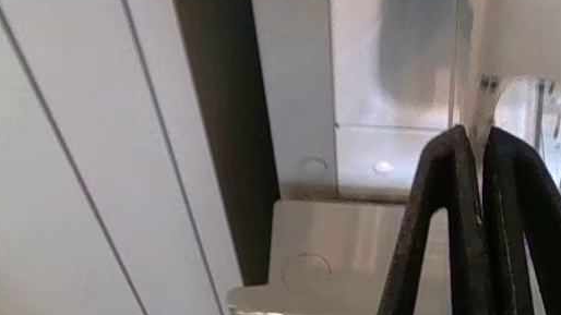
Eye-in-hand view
Q1. Depth check: is the point at (174,149) in front of the point at (82,273) from the camera's point of view? Answer in JSON.
A1. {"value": true}

Q2. What's the z-distance of the point at (114,291) from the camera (meters)? Answer in JSON.
A2. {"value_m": 0.474}

Q3. How far from the camera would you say the point at (59,86) is (meters)? Answer in JSON.
A3. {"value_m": 0.336}

Q4. So how far away from us is the point at (214,217) in this picture (meters)? Answer in JSON.
A4. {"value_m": 0.381}

Q5. What depth would a depth sensor at the camera report for the point at (72,213) (meters)? Answer in JSON.
A5. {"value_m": 0.414}

Q6. how far is the point at (1,138) from the point at (174,149) in real life
In meters, please. Answer in JSON.
A6. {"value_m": 0.089}

Q7. Tell me how far into the scene the point at (1,138) sits, measured from the camera. In meters, please. Answer in JSON.
A7. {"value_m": 0.377}

